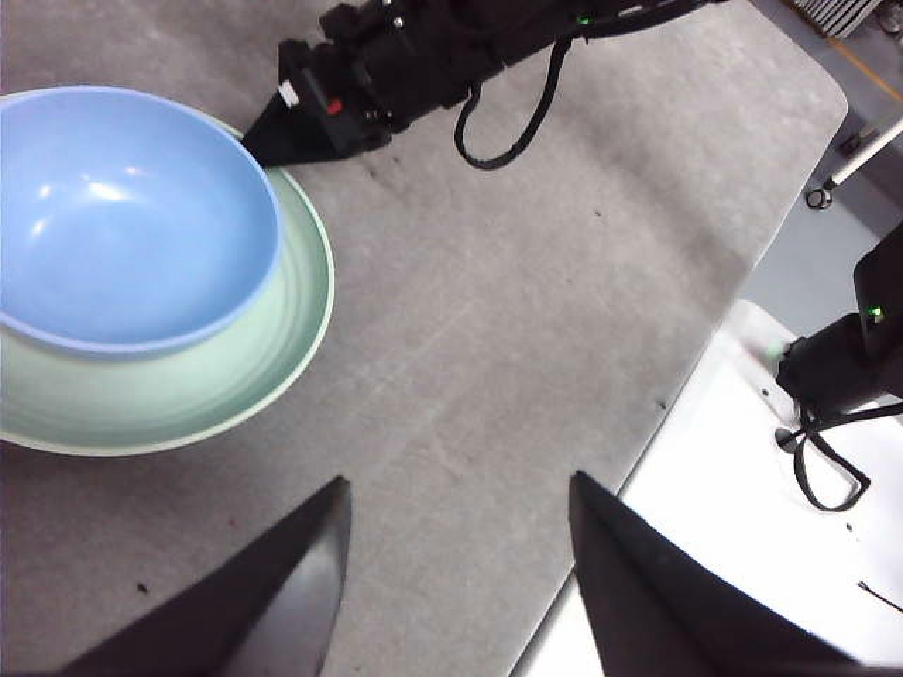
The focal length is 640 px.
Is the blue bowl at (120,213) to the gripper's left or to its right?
left

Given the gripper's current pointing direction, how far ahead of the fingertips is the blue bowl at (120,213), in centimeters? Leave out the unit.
20.8

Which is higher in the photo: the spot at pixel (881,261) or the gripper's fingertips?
the spot at pixel (881,261)

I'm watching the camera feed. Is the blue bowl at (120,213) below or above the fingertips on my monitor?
above

